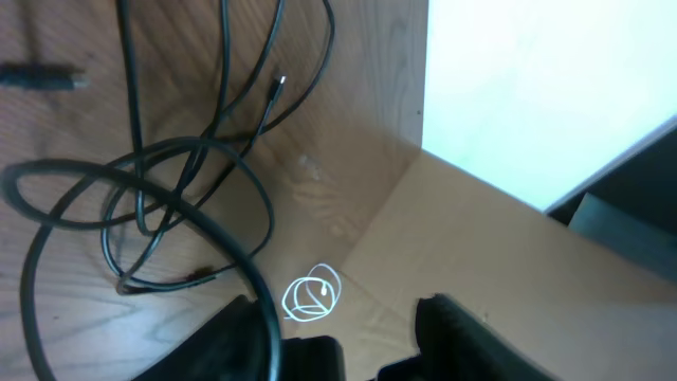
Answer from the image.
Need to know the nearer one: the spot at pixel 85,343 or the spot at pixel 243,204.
the spot at pixel 85,343

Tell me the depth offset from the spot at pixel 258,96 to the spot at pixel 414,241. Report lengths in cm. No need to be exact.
about 59 cm

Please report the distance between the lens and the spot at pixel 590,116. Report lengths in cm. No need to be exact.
about 53 cm

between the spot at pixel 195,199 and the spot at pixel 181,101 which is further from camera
the spot at pixel 195,199

